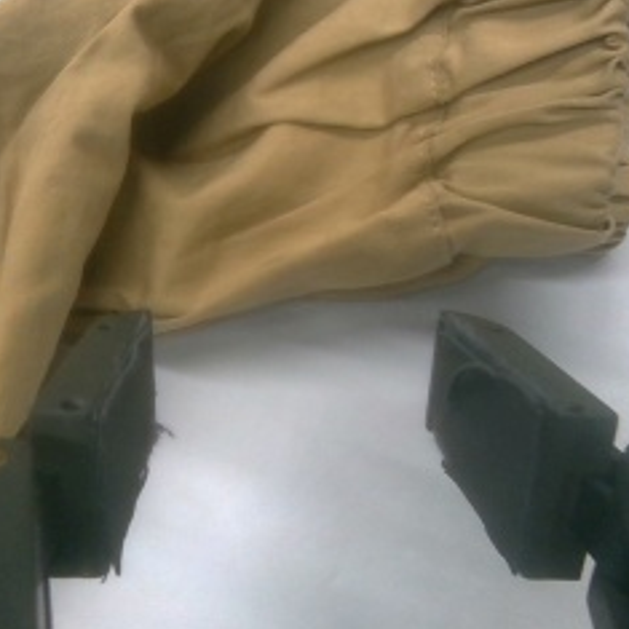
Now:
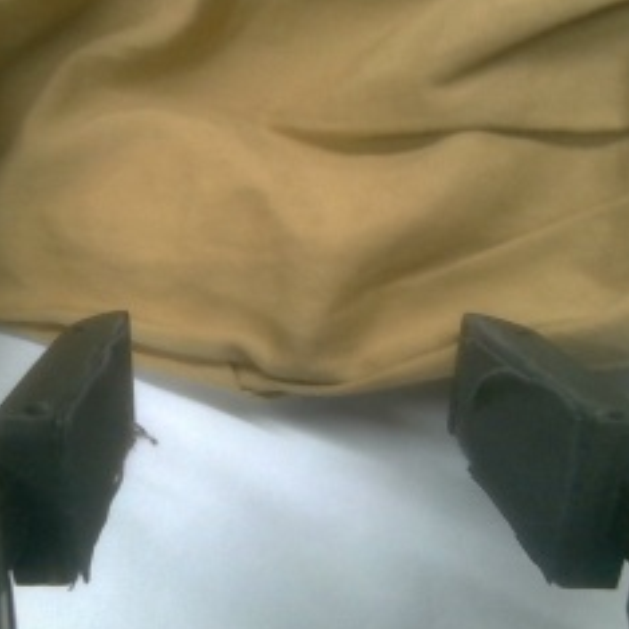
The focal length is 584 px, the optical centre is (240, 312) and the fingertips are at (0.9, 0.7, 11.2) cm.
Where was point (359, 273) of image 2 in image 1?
[198, 227]
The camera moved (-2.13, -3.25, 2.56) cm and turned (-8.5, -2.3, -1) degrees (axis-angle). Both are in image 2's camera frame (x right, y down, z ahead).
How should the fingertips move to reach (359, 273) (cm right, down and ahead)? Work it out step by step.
In image 1: (198, 227)
Lens distortion: small
Without the rotation = (198, 227) rotated by (8.5, 2.3, 1) degrees = (223, 136)
Parallax in y = 136 - 273 = -137 px
Pixels from centre = 136 - 312 = -176 px
Depth = (focal length × move down - pixels from centre × move ahead) / parallax = (584 × (-3.25) - (-176) × 2.56) / (-137) = (-1898 - (-450.56)) / (-137) = -1447.44 / (-137) = 10.6 cm
Right of the camera = (x - centre x) × depth / focal length = (359 - 240) × 10.6 / 584 = 2.2 cm
Down from the camera = (y - centre y) × depth / focal length = (273 - 312) × 10.6 / 584 = -0.7 cm
Offset = (right, down, depth) - fingertips = (2.2, -0.7, 10.6) - (0.9, 0.7, 11.2) = (1.3, -1.4, -0.6) cm
Between the fingers? maybe
